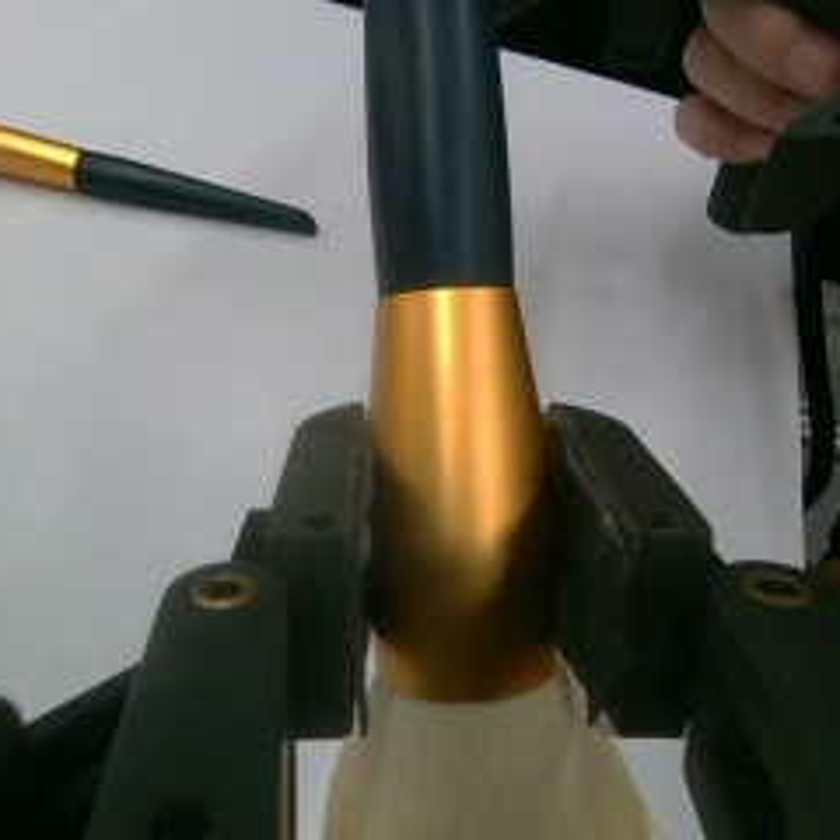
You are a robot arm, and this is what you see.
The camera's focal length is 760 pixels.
How wide is the gold ferrule @ (460, 575) where the fingers would close on it? In meters, please. Just the number.
0.017
What's the real length of the gold ferrule @ (460, 575), longest dimension? In meters, please. Just the number.
0.041
What's the camera depth reading for the large makeup brush @ (481, 761)? In meters, please. Just the number.
0.075
Checking: how far is the gold ferrule @ (460, 575) from my camera right now? In meters, please. Just the number.
0.075
